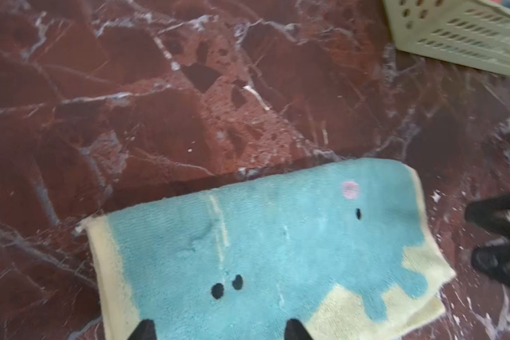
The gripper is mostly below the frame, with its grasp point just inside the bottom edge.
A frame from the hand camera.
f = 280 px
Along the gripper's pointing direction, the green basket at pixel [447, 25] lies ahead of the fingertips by 260mm.
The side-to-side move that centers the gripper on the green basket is 238mm right.
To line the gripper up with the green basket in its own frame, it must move 89mm up.
